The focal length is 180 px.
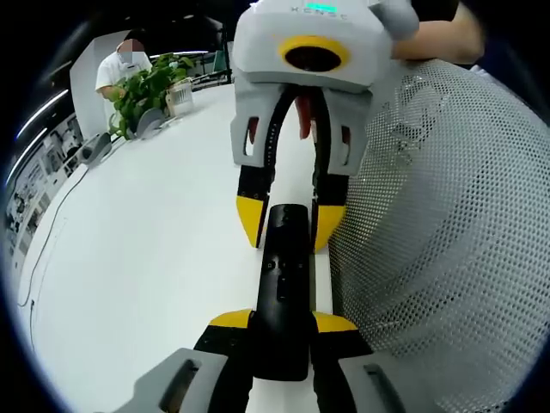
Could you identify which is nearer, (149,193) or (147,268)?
(147,268)

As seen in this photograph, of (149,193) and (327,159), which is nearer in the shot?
(327,159)

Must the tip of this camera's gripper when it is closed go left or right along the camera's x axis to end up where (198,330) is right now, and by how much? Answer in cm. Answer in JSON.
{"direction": "left", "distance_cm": 6.4}

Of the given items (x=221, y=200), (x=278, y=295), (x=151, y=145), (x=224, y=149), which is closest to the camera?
(x=278, y=295)

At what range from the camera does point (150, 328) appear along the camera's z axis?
0.106 m

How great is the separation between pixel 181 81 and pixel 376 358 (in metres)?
0.768

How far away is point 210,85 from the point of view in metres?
1.686

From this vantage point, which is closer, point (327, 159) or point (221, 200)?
point (327, 159)

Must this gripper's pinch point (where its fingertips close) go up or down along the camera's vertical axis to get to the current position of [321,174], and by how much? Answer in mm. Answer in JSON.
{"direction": "up", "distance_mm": 85}

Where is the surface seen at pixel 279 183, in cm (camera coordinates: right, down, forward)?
(-0.5, -4.7, 22.3)

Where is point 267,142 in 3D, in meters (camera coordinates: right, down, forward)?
(-0.011, -0.056, 0.119)

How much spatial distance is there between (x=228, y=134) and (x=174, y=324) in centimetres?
34.8

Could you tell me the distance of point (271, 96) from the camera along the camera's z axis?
0.098 metres

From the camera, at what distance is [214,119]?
0.423m

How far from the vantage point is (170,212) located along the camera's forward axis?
193 millimetres

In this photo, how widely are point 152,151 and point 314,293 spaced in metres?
0.448

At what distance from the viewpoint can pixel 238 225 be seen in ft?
0.590

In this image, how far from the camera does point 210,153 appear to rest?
28.2 centimetres

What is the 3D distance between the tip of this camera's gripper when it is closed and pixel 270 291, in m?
0.008

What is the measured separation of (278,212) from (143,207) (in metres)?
0.195

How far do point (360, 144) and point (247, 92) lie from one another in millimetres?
86

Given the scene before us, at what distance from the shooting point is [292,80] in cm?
8.2

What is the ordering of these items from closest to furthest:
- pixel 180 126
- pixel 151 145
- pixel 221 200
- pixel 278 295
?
1. pixel 278 295
2. pixel 221 200
3. pixel 151 145
4. pixel 180 126

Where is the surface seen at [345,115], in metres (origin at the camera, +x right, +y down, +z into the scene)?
(0.041, -0.071, 0.101)

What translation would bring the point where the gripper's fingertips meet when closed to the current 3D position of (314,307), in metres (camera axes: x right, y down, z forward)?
(0.027, 0.016, 0.005)

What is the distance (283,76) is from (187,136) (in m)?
0.379

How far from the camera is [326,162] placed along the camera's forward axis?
125mm
